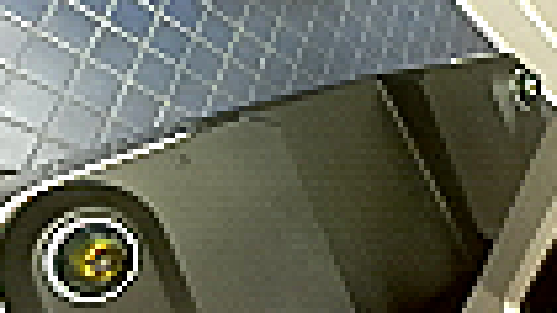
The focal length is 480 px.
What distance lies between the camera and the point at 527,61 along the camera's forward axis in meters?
1.075

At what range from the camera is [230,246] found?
1.188 feet

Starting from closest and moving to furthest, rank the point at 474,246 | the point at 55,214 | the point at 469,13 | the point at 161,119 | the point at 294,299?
1. the point at 55,214
2. the point at 294,299
3. the point at 474,246
4. the point at 161,119
5. the point at 469,13

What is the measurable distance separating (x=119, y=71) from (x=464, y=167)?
0.433 meters

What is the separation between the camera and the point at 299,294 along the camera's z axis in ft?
1.240

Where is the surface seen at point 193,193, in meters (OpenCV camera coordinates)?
(-0.062, 0.028, 0.361)

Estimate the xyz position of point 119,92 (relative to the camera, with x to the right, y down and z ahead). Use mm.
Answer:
(-193, -76, 625)

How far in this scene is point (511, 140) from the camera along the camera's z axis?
21.92 inches

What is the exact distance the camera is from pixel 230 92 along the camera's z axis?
0.699 metres

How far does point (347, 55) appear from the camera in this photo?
821 mm

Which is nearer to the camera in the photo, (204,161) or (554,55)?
(204,161)

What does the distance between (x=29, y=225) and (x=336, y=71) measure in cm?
59.1

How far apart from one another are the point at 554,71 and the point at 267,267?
1002mm

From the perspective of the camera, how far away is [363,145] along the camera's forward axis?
1.681 ft

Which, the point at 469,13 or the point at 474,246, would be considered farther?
the point at 469,13

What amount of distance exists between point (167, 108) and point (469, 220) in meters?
0.404

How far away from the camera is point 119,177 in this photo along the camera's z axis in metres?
0.336

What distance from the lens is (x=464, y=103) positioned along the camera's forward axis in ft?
1.758

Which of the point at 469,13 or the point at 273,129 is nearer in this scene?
the point at 273,129

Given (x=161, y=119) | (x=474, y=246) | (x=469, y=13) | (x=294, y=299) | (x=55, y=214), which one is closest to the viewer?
(x=55, y=214)

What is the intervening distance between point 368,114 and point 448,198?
131 mm

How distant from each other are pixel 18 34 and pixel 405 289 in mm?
509

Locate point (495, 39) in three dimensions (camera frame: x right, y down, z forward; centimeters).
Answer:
(49.3, -26.6, 105.5)
